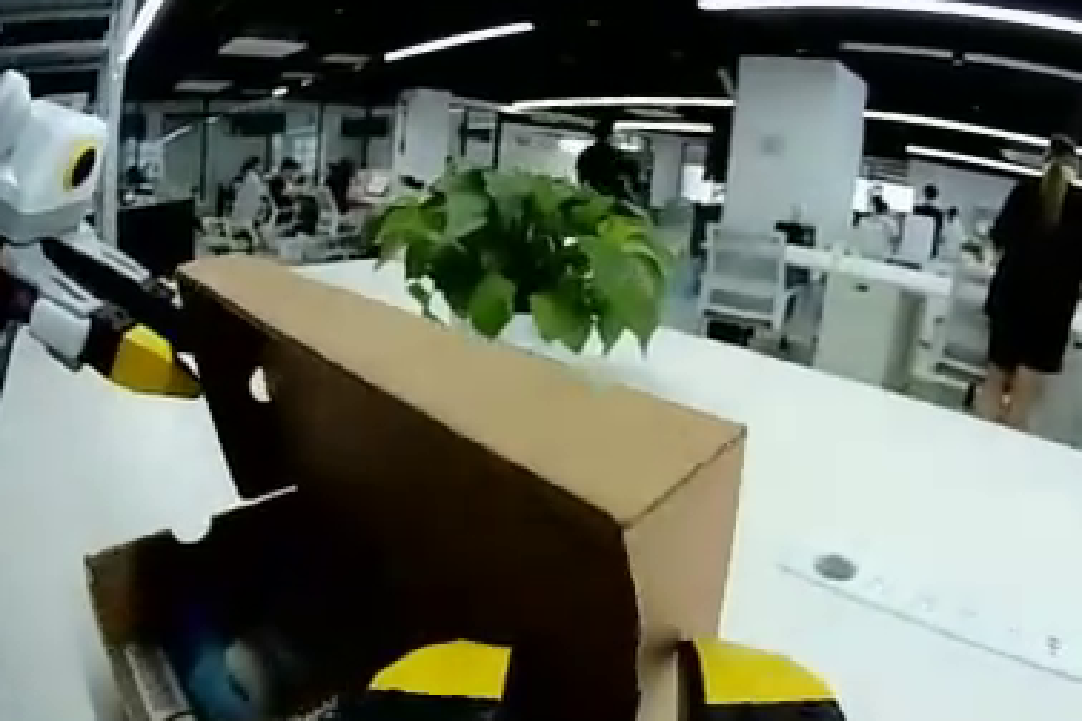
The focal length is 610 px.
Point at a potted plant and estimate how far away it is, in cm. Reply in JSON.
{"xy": [493, 241], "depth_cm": 63.8}
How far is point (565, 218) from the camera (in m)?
0.670
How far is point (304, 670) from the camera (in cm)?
26.8
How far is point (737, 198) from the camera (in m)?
5.324
